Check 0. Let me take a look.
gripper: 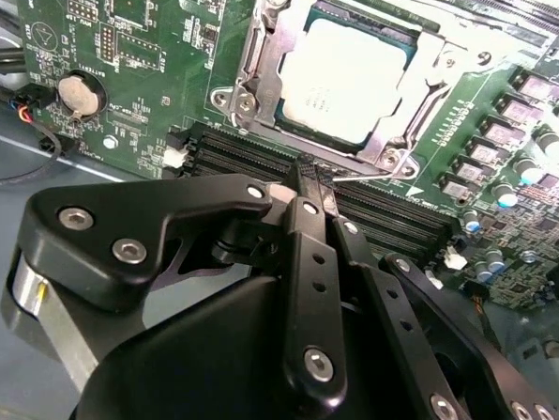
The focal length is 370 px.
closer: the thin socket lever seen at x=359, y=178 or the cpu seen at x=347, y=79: the cpu
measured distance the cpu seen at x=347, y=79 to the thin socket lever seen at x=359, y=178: 0.052 meters
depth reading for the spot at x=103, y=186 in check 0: 0.083 meters
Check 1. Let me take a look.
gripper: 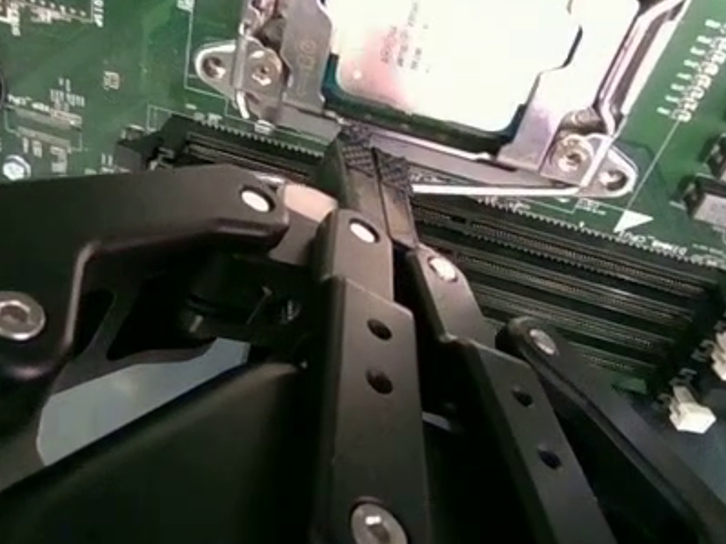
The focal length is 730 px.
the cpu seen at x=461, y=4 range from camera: 0.138 meters
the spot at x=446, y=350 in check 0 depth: 0.097 meters
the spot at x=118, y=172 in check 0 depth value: 0.208 meters
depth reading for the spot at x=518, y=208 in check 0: 0.179 meters
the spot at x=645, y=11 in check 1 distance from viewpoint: 0.137 meters
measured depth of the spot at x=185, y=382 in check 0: 0.058 meters
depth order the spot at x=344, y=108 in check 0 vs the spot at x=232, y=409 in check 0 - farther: the spot at x=344, y=108 in check 0
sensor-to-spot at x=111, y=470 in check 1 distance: 0.065 meters
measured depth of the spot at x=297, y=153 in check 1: 0.174 meters
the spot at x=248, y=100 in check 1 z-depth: 0.163 meters
